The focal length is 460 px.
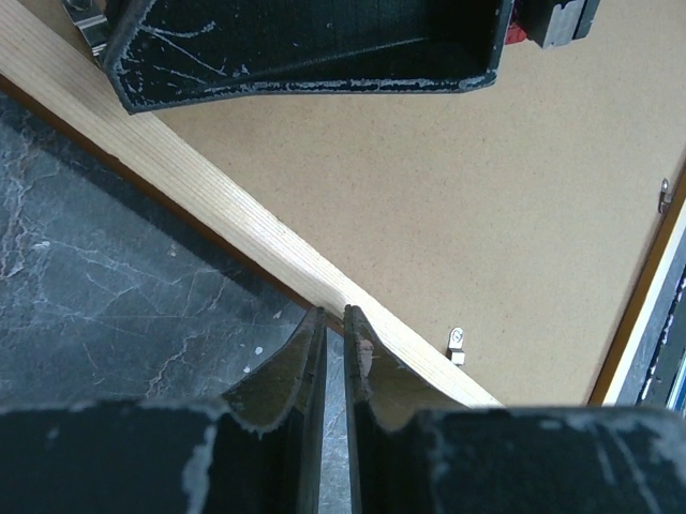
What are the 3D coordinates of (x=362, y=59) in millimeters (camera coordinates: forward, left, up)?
(98, -4, 42)

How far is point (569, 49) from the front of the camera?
228 millimetres

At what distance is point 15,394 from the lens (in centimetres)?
11.9

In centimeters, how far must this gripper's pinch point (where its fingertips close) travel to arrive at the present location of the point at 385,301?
3.2

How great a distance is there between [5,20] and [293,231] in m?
0.087

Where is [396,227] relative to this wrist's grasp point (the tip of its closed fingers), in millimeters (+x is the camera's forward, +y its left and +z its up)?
(25, -23, 30)

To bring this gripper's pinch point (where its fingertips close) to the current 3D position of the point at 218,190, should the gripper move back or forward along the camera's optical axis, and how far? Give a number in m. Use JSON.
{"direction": "back", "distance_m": 0.024}

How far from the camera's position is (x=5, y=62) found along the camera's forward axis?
9.7 centimetres

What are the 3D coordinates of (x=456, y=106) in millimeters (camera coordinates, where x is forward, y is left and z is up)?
(187, -45, 61)

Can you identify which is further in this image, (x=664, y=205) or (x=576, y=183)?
(x=664, y=205)

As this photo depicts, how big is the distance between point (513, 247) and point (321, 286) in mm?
112

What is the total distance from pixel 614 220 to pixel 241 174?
22.7 cm

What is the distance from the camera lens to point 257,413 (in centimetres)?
6.9

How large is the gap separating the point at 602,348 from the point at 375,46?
0.248 m

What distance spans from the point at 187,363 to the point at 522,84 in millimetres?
184

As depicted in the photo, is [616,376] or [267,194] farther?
[616,376]

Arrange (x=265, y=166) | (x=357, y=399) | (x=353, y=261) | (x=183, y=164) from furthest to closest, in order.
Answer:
(x=353, y=261) → (x=265, y=166) → (x=183, y=164) → (x=357, y=399)

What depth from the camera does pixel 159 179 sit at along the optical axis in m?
0.116

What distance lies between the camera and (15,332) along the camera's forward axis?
0.118m

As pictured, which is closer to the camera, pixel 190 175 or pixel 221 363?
pixel 190 175

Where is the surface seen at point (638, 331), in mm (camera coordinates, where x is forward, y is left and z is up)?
(281, -180, -45)

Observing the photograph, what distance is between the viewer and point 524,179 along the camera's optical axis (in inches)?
8.52

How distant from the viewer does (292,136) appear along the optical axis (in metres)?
0.146

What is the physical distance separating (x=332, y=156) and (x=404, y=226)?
4.1 centimetres

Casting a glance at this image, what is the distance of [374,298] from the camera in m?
0.172

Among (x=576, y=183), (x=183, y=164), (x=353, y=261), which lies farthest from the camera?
(x=576, y=183)

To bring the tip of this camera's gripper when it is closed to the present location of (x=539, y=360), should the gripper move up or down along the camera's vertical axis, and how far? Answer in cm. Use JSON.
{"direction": "down", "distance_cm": 3.4}
